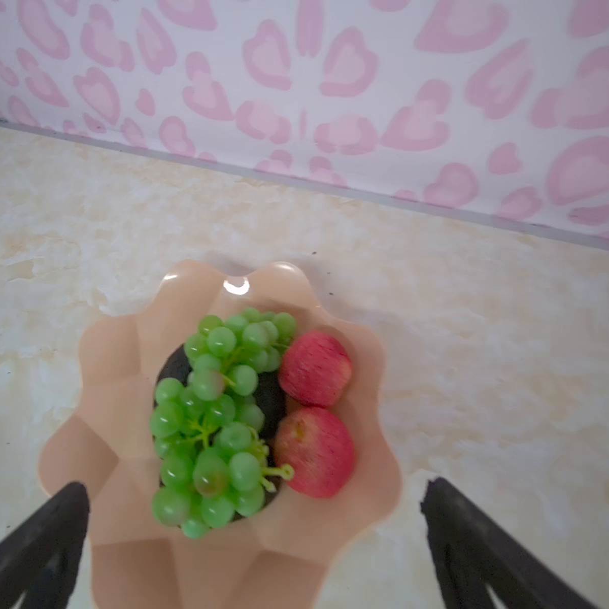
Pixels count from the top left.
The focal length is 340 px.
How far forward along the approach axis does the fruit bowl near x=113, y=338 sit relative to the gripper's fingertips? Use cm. Around 18.6 cm to go.
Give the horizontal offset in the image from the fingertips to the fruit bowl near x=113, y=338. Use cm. Probably 11.6 cm to the left.
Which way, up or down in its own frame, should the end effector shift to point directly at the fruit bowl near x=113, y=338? Shift down.
